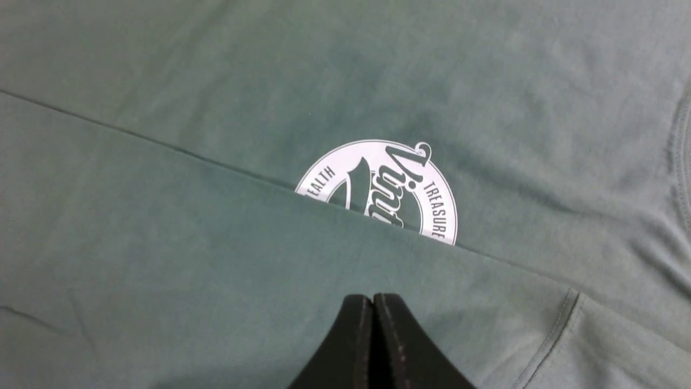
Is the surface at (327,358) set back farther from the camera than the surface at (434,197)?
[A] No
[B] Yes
A
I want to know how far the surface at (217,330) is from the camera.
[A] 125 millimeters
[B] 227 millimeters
B
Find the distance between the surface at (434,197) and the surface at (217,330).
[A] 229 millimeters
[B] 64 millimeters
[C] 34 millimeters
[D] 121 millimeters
D
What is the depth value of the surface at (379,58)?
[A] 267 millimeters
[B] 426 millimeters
A
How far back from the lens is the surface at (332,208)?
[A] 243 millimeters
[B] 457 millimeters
A
